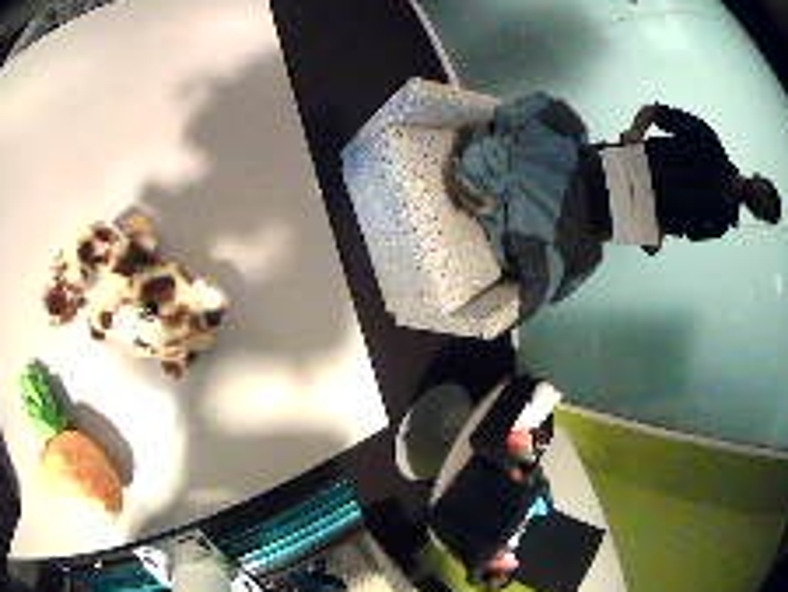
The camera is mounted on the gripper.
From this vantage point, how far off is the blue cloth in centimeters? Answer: 78.1 cm
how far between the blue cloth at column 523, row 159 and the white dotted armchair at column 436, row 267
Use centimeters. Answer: 58.2 cm
